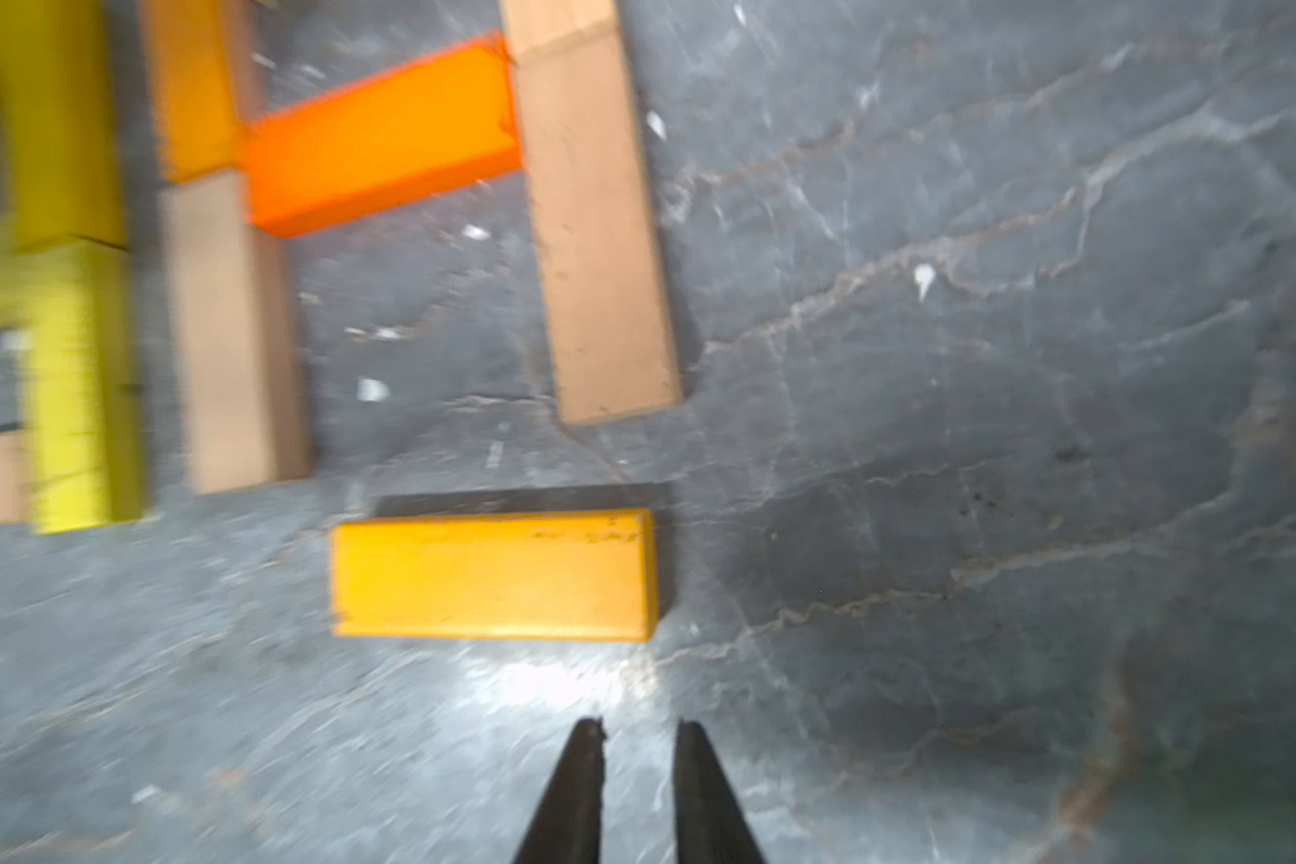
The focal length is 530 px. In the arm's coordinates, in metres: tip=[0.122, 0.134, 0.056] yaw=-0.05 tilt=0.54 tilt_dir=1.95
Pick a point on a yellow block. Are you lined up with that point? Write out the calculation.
Yellow block: at (80, 364)
Spot straight below the gripper: (692, 650)
Offset right in the image ≈ -0.201 m
Offset up in the image ≈ 0.076 m
Image right, in the arm's axes = (cos(yaw), sin(yaw)) = (cos(-0.05), sin(-0.05)) = (0.999, -0.050)
Image up, in the arm's axes = (-sin(yaw), cos(yaw)) = (0.050, 0.999)
Move = offset right × image right + offset up × image up = -0.201 × (0.999, -0.050) + 0.076 × (0.050, 0.999) = (-0.197, 0.086) m
Goal = tip + move = (0.122, 0.134) + (-0.197, 0.086) = (-0.075, 0.220) m
Distance to move = √((-0.197)² + 0.086²) = 0.215 m
Lined up (within 0.02 m)? 0.215 ≥ 0.02, so no
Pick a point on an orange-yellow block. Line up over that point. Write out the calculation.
Orange-yellow block: at (501, 574)
Spot straight below the gripper: (692, 650)
Offset right in the image ≈ -0.048 m
Offset up in the image ≈ 0.020 m
Image right, in the arm's axes = (cos(yaw), sin(yaw)) = (cos(-0.05), sin(-0.05)) = (0.999, -0.050)
Image up, in the arm's axes = (-sin(yaw), cos(yaw)) = (0.050, 0.999)
Move = offset right × image right + offset up × image up = -0.048 × (0.999, -0.050) + 0.020 × (0.050, 0.999) = (-0.047, 0.022) m
Goal = tip + move = (0.122, 0.134) + (-0.047, 0.022) = (0.075, 0.156) m
Distance to move = √((-0.047)² + 0.022²) = 0.052 m
Already lined up (within 0.02 m)? 0.052 ≥ 0.02, so no
